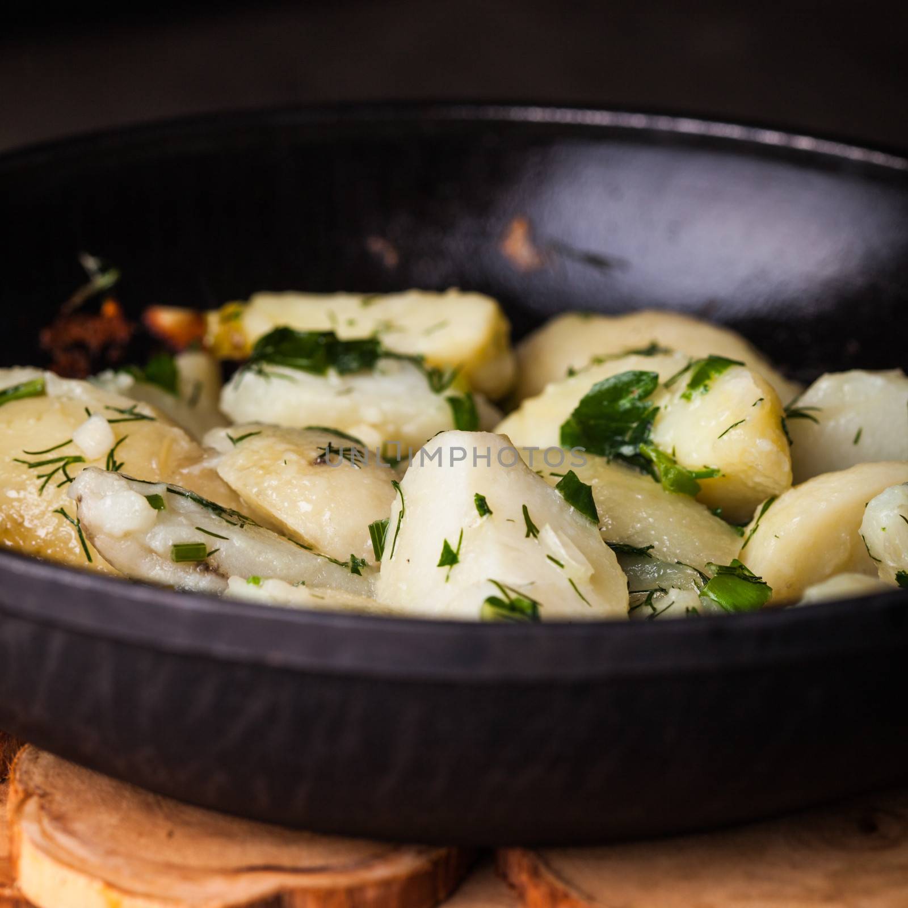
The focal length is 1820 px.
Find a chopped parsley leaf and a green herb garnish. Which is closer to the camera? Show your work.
Chopped parsley leaf: pixel (735, 588), depth ~ 30.1 cm
Green herb garnish: pixel (613, 416), depth ~ 34.1 cm
Comparison: 30.1 < 34.1
Closer: chopped parsley leaf
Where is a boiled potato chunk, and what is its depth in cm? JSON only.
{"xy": [389, 320], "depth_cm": 39.8}
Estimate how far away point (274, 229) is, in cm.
44.8
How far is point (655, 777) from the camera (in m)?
0.27
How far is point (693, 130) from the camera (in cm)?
44.7
